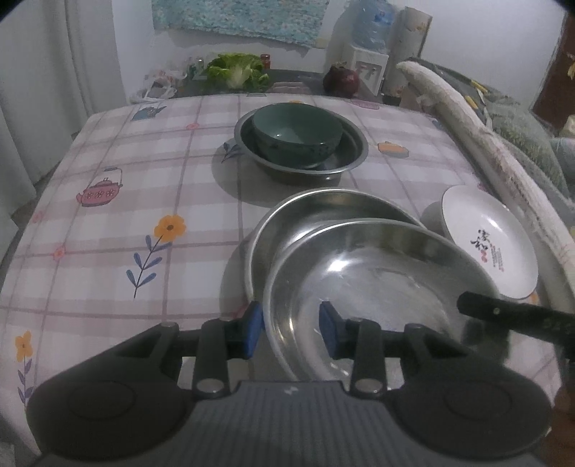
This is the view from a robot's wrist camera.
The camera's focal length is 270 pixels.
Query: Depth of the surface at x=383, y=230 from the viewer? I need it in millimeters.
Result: 185
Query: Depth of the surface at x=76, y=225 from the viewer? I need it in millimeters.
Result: 252
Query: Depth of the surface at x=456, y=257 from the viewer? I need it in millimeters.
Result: 182
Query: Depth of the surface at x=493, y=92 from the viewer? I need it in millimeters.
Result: 641
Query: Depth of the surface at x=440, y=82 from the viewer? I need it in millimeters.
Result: 558
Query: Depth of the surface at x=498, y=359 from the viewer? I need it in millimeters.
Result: 133
